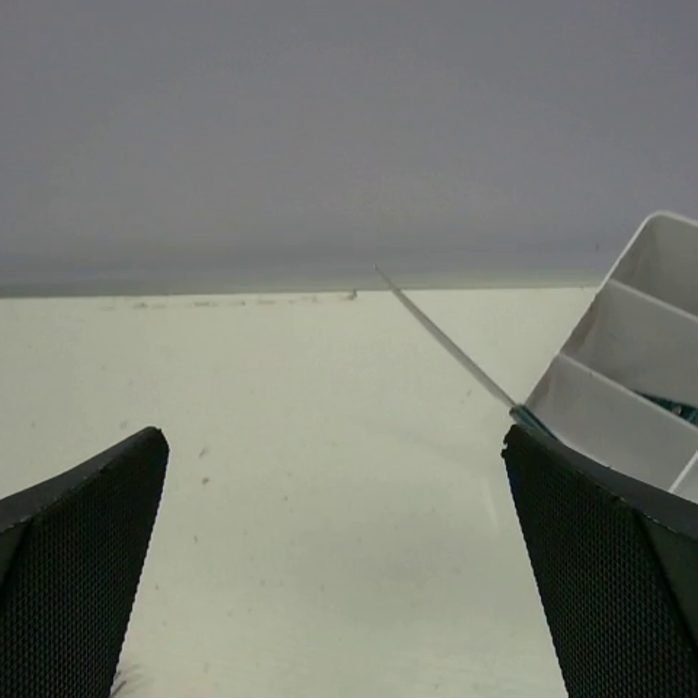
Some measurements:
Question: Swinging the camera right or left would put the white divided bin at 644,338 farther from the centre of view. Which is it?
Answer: Left

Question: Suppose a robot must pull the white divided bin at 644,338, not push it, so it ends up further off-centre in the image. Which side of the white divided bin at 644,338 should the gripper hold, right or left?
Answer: Right

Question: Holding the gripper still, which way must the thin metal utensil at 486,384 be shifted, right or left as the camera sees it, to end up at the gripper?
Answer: Left

